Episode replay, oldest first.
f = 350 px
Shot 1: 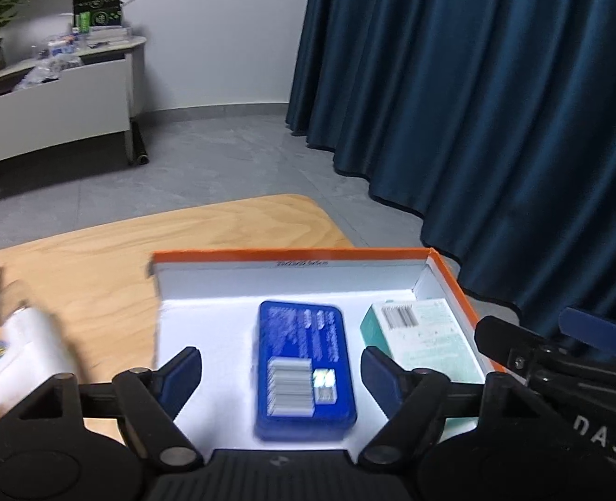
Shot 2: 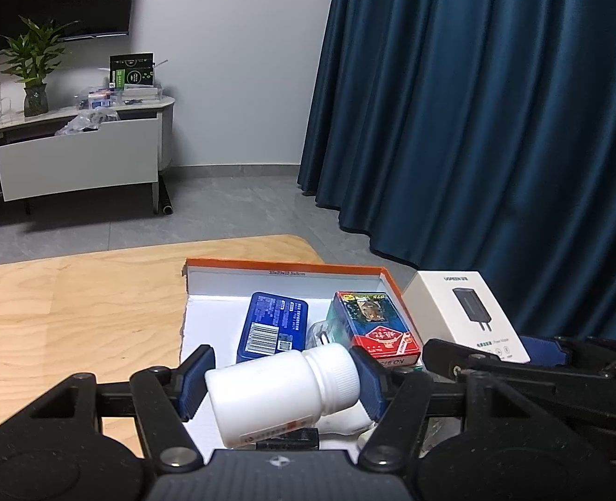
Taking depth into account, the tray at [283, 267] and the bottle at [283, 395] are 25.3cm apart.
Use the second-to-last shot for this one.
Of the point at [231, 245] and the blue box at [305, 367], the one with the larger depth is the point at [231, 245].
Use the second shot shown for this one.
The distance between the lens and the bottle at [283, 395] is 11.0cm.
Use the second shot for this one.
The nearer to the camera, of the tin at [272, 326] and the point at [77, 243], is the tin at [272, 326].
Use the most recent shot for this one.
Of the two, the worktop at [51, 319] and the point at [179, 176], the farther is the point at [179, 176].
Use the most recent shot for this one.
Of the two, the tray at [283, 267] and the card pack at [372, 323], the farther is the tray.
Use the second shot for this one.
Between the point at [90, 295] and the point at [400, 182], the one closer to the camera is the point at [90, 295].
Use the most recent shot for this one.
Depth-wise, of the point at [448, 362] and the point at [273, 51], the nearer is the point at [448, 362].
